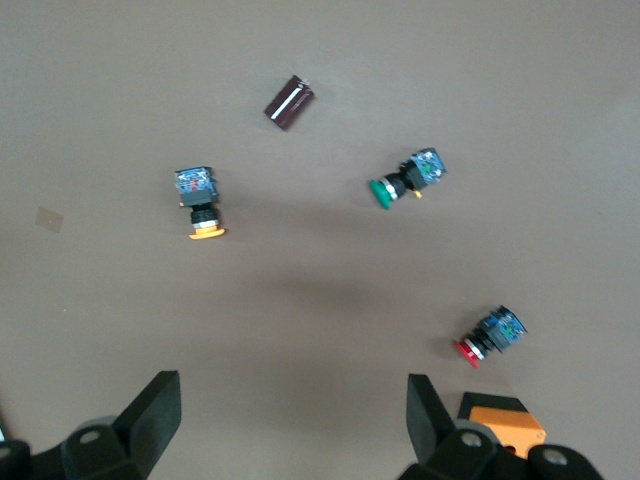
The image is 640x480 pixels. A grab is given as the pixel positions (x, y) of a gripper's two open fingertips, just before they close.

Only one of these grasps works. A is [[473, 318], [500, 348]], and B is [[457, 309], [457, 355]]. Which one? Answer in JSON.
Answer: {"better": "A", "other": "slips"}

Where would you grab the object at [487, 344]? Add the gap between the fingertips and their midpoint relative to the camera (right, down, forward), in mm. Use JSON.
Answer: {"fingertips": [[458, 354], [515, 311]], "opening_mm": 89, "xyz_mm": [206, 115, 483]}

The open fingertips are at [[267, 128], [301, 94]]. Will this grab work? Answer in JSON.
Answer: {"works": false, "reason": "finger_hits_object"}

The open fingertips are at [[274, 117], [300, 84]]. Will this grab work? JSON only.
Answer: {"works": false, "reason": "too_narrow"}

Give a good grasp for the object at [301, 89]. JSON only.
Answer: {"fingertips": [[272, 88], [307, 120]]}

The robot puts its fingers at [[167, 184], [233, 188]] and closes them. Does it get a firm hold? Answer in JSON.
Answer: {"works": true}

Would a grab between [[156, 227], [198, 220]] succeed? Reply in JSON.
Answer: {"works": false, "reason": "finger_hits_object"}

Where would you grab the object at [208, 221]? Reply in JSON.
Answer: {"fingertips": [[177, 206], [228, 196]]}

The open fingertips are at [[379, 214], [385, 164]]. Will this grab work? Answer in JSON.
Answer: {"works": true}

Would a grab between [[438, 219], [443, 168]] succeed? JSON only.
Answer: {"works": false, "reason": "finger_hits_object"}

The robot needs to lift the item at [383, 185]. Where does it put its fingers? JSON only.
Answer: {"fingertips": [[393, 156], [419, 202]]}

